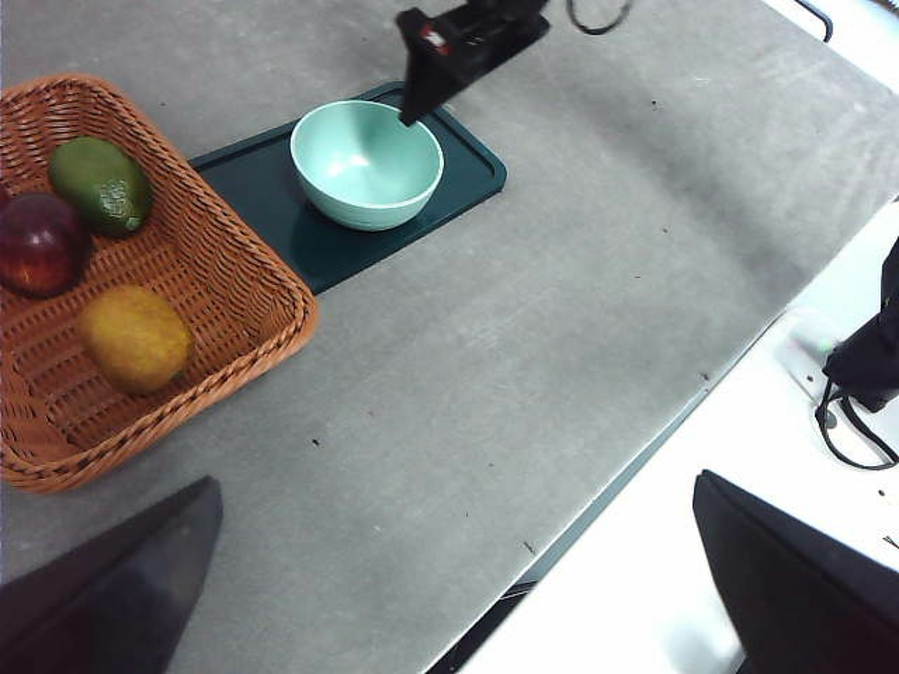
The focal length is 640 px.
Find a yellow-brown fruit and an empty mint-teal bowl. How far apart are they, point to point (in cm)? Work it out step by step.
Yellow-brown fruit: pixel (135, 339), depth ≈ 38.5 cm
Empty mint-teal bowl: pixel (367, 164), depth ≈ 57.1 cm
Gap in the image plane ≈ 19.2 cm
Depth gap = 57.1 − 38.5 = 18.6 cm
Distance = √(gap in the image plane² + depth gap²) = √(19.2² + 18.6²) = 26.7 cm
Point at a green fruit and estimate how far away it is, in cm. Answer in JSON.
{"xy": [103, 184], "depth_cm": 43.4}
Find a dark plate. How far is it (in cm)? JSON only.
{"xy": [471, 174], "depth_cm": 59.6}
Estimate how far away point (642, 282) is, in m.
0.573
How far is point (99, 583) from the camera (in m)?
0.087
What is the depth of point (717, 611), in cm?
42.8
